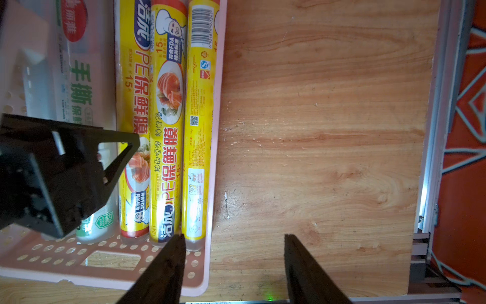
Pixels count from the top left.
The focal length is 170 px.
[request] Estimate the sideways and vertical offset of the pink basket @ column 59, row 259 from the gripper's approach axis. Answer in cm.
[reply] left: 22.2; down: 11.9
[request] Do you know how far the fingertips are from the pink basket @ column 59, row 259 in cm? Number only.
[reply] 26.1
